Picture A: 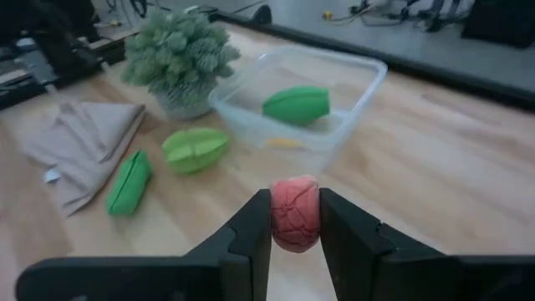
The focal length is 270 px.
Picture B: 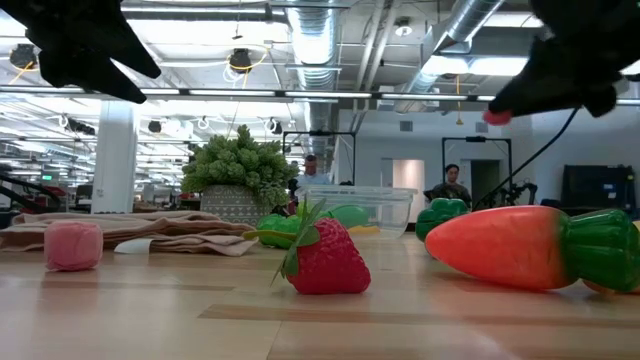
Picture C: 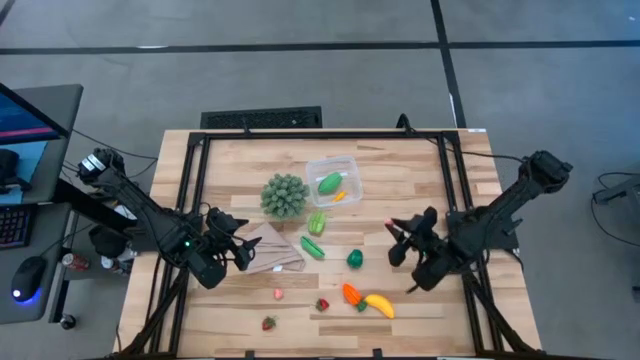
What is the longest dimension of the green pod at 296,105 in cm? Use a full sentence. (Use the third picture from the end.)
The estimated length of the green pod at 296,105 is 8.7 cm.
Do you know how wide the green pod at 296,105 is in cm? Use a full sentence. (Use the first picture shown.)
From the image, the width of the green pod at 296,105 is estimated at 5.0 cm.
